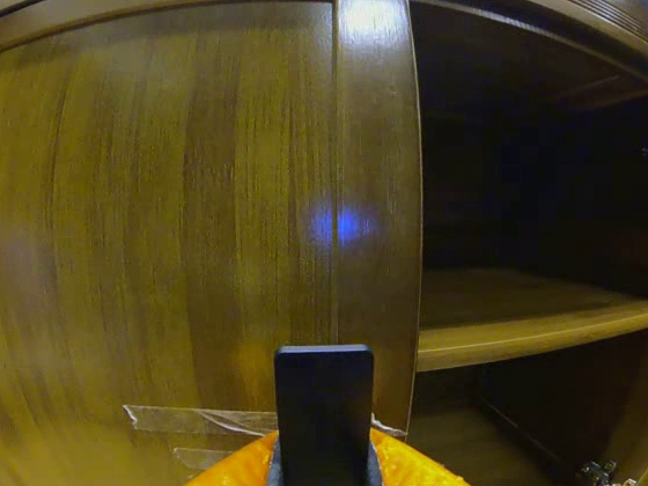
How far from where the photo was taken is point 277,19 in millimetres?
123

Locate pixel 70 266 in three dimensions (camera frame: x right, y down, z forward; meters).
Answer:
(-0.101, 0.008, 0.122)

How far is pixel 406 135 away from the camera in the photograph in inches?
5.25

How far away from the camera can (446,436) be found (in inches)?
17.17

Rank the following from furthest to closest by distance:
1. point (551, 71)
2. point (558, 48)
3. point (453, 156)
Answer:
1. point (453, 156)
2. point (551, 71)
3. point (558, 48)

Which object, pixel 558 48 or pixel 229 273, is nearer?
pixel 229 273

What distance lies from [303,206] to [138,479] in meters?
0.171

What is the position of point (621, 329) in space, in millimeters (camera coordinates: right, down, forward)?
(189, 57, 173)

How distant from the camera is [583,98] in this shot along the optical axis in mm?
268

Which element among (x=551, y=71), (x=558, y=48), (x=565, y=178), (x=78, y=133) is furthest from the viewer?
(x=565, y=178)

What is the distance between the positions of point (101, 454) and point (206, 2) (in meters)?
0.239

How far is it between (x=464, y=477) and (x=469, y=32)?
503 mm

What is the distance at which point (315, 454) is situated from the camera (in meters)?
0.108

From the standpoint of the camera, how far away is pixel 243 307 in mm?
132

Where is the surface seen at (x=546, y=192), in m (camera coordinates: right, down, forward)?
(0.266, -0.074, 0.384)

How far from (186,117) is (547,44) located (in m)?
0.230

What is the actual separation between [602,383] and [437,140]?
0.404 m

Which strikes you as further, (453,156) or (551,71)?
(453,156)

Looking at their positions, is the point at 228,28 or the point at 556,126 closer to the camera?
the point at 228,28

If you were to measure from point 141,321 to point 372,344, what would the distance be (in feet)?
0.296

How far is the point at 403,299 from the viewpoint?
0.138 meters

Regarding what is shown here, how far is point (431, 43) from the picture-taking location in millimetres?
215

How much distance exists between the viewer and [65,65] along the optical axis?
11.3 centimetres
